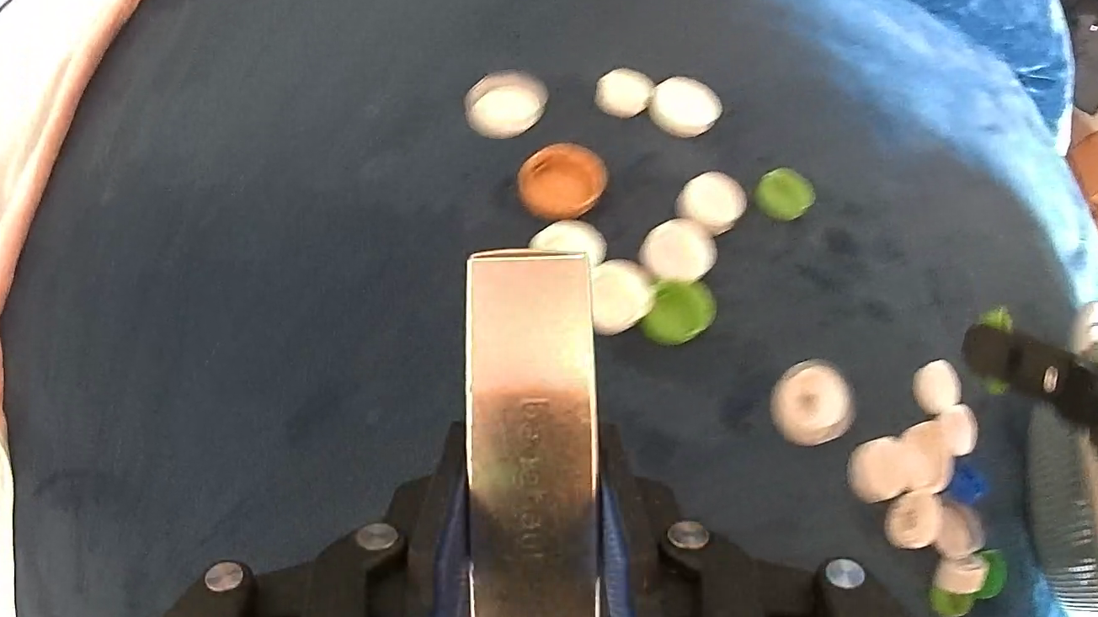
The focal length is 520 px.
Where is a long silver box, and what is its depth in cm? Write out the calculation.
Position in the image: (532, 422)
Opposite edges: (466, 470), (598, 469)
Span in pixels = √((598 − 466)² + (470 − 469)²) = 132 px
Real span ≈ 2.5 cm
Depth = focal length × real span / span in pixels = 520 × 2.5 / 132 = 9.8 cm
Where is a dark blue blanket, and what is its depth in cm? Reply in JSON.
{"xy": [247, 252], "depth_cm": 22.6}
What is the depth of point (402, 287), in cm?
22.8
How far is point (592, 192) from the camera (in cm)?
25.5
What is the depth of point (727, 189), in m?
0.262
